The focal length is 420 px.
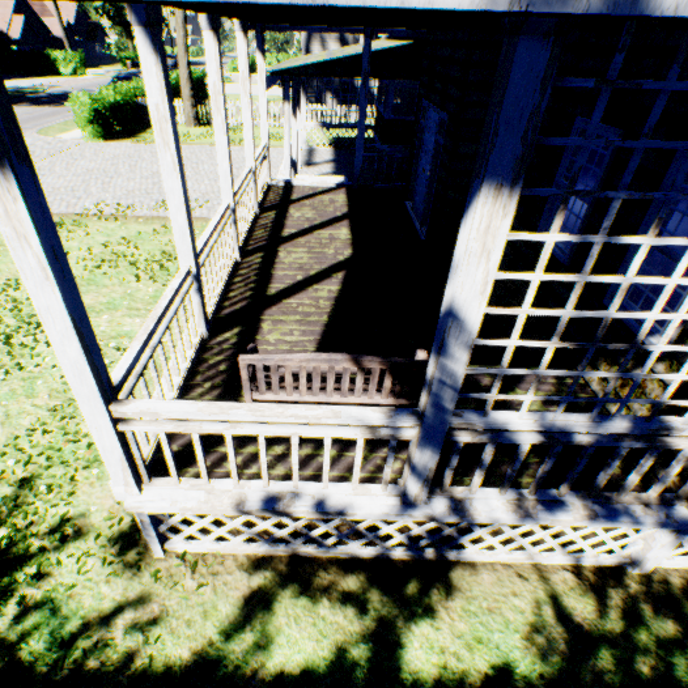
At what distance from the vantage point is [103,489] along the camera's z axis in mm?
4719

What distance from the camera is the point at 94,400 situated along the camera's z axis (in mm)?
2880

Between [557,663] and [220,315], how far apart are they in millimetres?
5473

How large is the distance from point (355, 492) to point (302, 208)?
809 cm

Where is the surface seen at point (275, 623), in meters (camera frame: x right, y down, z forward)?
(-0.64, 2.58, 3.74)

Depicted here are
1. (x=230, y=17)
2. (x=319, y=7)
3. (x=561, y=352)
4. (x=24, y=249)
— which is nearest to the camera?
(x=319, y=7)

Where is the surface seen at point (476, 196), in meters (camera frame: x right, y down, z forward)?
(0.67, -0.74, 2.20)

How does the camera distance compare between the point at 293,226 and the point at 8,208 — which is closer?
the point at 8,208

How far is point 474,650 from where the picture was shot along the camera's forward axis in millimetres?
3706

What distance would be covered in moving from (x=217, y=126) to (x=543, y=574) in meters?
7.22

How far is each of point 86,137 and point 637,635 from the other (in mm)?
25781

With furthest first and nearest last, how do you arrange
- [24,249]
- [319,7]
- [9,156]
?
[24,249] > [9,156] > [319,7]

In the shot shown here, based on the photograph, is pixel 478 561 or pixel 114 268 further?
pixel 114 268

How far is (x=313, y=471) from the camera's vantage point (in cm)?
395

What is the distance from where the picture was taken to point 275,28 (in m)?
10.2

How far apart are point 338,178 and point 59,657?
464 inches

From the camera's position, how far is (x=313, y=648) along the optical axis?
11.8 feet

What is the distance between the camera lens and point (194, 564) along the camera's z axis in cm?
408

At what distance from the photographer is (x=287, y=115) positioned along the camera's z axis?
11.7 metres

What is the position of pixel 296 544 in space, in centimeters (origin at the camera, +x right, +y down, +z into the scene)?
(-50, 206, 418)

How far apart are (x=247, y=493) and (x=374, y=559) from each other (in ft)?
5.41

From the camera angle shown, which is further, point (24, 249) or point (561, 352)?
point (561, 352)

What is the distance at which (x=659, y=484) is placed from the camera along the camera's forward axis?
12.1 ft
